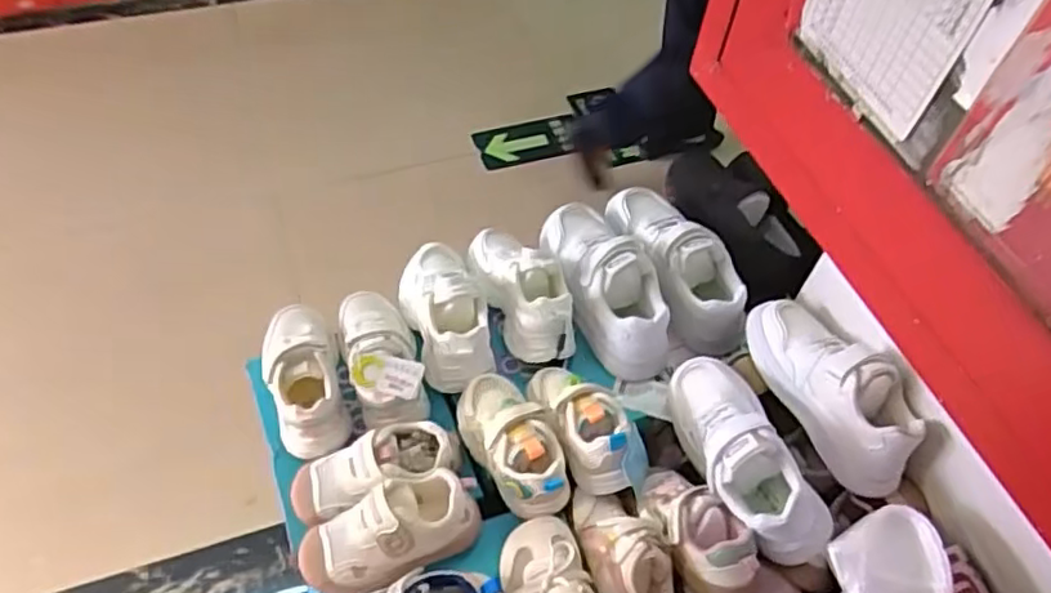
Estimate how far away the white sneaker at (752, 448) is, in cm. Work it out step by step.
Edges: (684, 361), (812, 562)
Real size parallel to the image plane: about 22.5 cm
Apparent size = sqrt((812 - 684)^2 + (562 - 361)^2) = 238 px
Focal length: about 750 px
Depth = focal length * real size / apparent size = 750 * 22.5 / 238 = 70.9 cm
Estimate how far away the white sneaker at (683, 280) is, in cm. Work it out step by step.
Edges: (638, 187), (733, 351)
Real size parallel to the image plane: about 22.4 cm
Apparent size = sqrt((733 - 638)^2 + (351 - 187)^2) = 190 px
Depth = focal length * real size / apparent size = 750 * 22.4 / 190 = 88.4 cm
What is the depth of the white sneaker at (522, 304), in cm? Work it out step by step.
Edges: (491, 228), (551, 362)
Real size parallel to the image plane: about 16.8 cm
Apparent size = sqrt((551 - 491)^2 + (362 - 228)^2) = 147 px
Depth = focal length * real size / apparent size = 750 * 16.8 / 147 = 85.7 cm
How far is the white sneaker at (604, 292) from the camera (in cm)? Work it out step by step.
Edges: (571, 202), (653, 378)
Real size parallel to the image plane: about 22.2 cm
Apparent size = sqrt((653 - 571)^2 + (378 - 202)^2) = 194 px
Depth = focal length * real size / apparent size = 750 * 22.2 / 194 = 85.8 cm
